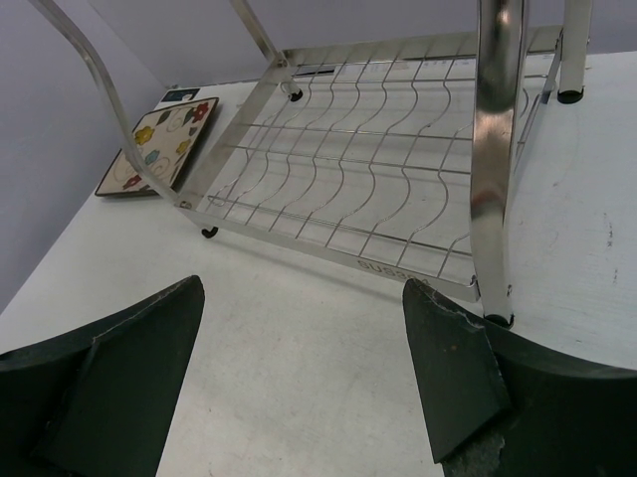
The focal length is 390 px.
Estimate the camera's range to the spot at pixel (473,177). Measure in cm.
20.6
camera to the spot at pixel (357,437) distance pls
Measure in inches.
12.7
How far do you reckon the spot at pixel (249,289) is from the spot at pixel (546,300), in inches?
11.9
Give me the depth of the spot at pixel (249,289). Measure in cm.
45.8
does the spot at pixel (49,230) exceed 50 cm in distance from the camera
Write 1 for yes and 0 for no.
1
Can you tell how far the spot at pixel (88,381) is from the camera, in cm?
7.6
